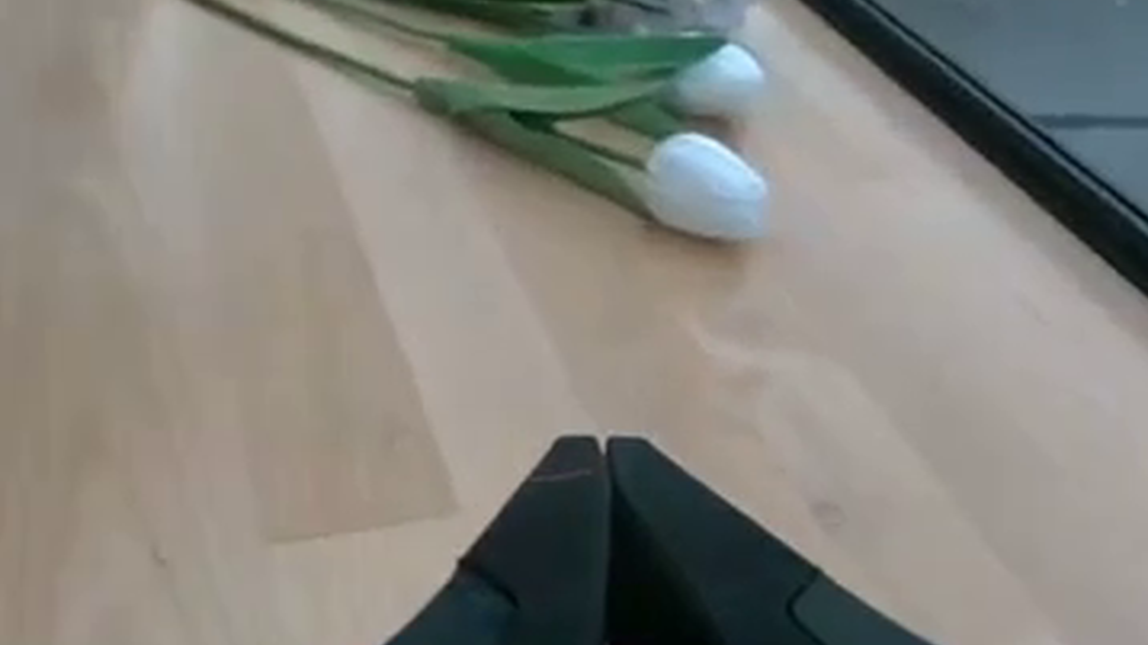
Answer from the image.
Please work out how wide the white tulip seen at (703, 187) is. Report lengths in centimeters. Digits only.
4.3
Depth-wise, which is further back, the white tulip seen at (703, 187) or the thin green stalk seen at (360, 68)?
thin green stalk
